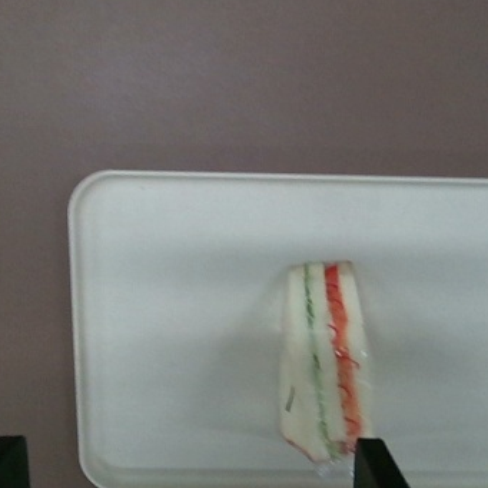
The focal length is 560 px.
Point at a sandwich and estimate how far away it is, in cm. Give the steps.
Pixel: (322, 358)
Edge pixels: (321, 262), (328, 463)
Span in the image = √((328 − 321)² + (463 − 262)²) = 201 px
Actual span ≈ 14.7 cm
Distance = focal length × actual span / span in the image = 560 × 14.7 / 201 = 41.0 cm
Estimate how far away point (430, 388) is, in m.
0.45
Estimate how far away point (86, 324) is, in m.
0.44
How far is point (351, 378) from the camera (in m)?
0.37
